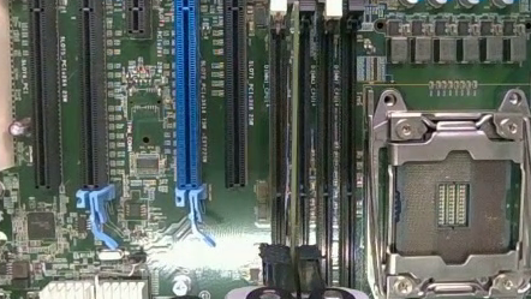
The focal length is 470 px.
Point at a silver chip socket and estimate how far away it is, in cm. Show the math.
Position in the image: (453, 198)
Edges: (457, 112), (457, 297)
Size in pixels = 297 - 112 = 185 px
Actual size ≈ 8.3 cm
Depth = focal length * actual size / size in pixels = 470 * 8.3 / 185 = 21.1 cm
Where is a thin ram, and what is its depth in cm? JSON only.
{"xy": [294, 155], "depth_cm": 20.3}
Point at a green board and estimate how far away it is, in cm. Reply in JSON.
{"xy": [147, 143], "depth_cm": 20.8}
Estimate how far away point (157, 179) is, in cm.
20.9
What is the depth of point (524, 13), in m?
0.209
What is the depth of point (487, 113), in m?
0.208
